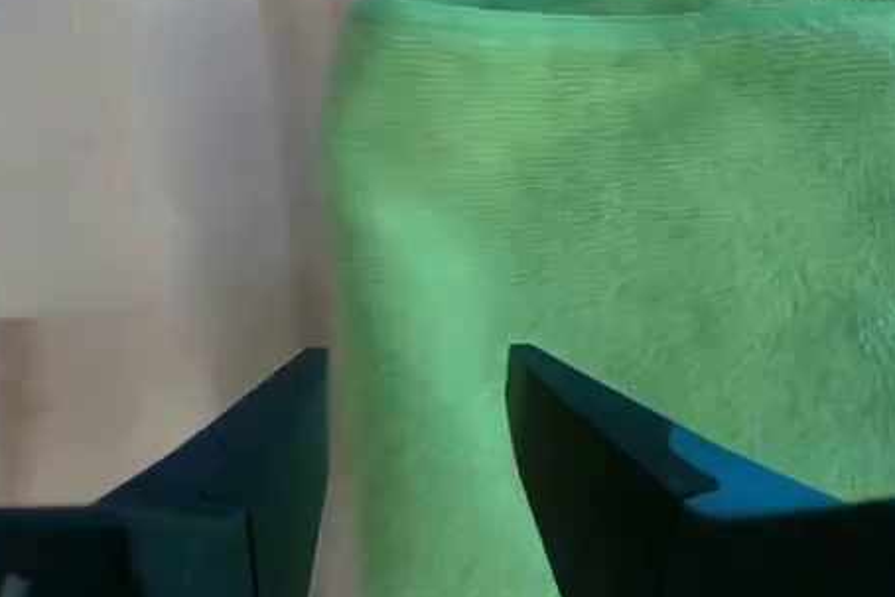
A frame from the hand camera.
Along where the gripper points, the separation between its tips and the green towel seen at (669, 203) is 0.050 meters.
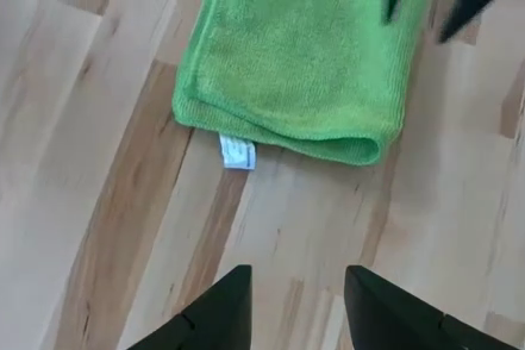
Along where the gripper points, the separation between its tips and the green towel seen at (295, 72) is 0.197 meters.
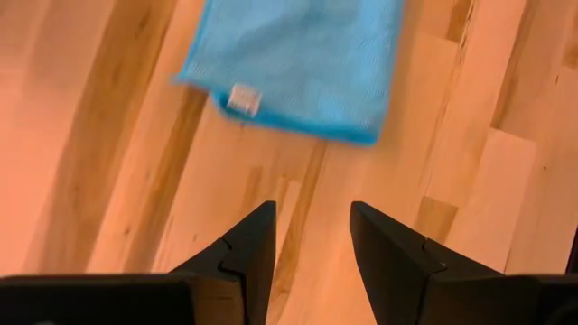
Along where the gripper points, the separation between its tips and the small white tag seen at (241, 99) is 0.129 meters.
